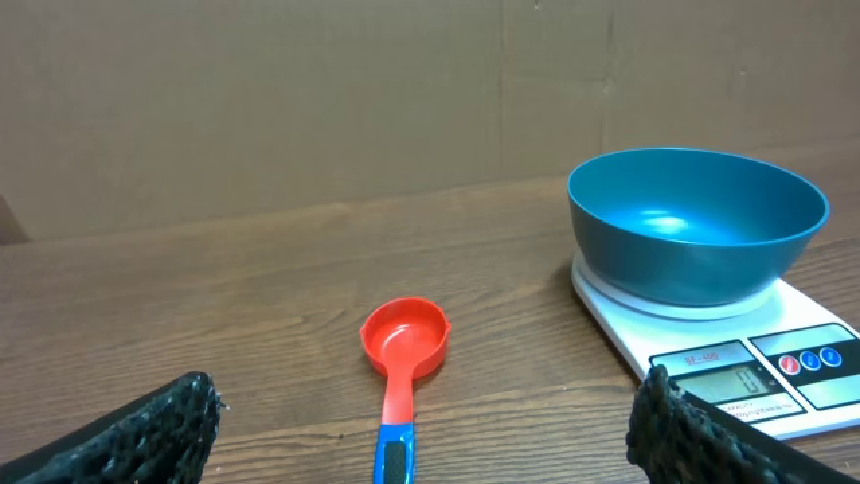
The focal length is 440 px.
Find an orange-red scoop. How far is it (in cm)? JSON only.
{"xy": [407, 327], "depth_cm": 34.6}
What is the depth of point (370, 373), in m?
0.330
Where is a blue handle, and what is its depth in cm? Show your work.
Pixel: (395, 444)
Edge pixels: (376, 453), (413, 453)
Apparent size = 413 − 376 = 37 px
Physical size ≈ 2.1 cm
Depth = focal length × physical size ÷ apparent size = 440 × 2.1 ÷ 37 = 25.0 cm
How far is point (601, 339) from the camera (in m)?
0.337
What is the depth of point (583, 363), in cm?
31.9
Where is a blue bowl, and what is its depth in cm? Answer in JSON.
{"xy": [696, 221], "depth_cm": 38.4}
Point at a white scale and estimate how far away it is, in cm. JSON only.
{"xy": [759, 354], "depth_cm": 28.5}
